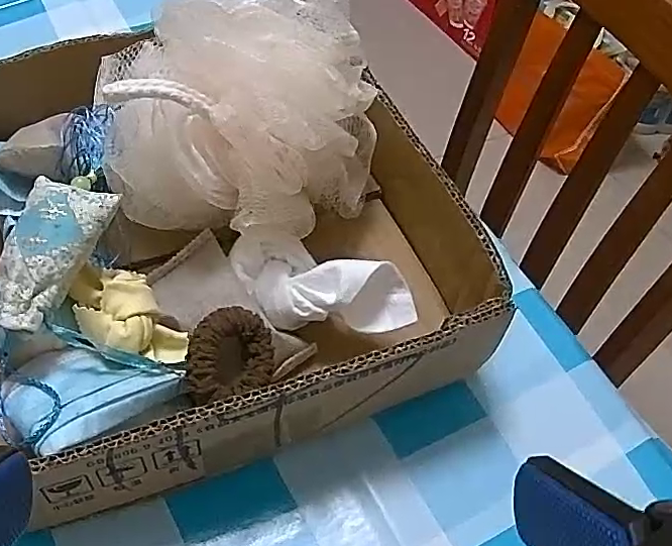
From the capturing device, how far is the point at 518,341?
1.357ft

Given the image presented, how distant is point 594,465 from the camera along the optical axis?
370 millimetres

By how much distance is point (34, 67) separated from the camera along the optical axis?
40.9 centimetres

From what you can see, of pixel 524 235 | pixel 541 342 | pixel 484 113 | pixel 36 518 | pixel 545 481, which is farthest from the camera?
pixel 524 235

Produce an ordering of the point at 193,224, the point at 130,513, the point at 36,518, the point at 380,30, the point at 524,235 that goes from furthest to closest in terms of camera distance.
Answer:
the point at 380,30, the point at 524,235, the point at 193,224, the point at 130,513, the point at 36,518

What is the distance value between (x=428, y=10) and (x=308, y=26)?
1.724m

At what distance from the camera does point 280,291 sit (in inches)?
14.27

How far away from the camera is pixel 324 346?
38.3cm

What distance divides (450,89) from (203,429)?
1.616 m

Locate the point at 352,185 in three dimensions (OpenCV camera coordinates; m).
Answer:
(0.009, -0.047, 0.401)

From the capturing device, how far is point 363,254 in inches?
16.49

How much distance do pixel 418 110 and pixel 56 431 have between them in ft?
5.072

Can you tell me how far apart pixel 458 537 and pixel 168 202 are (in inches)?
8.32

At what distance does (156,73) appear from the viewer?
14.06 inches

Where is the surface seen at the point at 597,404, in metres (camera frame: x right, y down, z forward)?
(0.145, 0.071, 0.393)

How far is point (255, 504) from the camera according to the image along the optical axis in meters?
0.341

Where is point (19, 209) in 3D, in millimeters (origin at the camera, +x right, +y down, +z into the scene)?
(-167, -34, 373)

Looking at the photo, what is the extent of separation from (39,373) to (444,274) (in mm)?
212

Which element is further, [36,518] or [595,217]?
[595,217]

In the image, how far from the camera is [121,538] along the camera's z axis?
1.056 ft

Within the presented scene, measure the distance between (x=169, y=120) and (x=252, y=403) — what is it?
0.134 m

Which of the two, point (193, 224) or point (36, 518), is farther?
point (193, 224)

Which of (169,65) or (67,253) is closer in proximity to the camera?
(67,253)
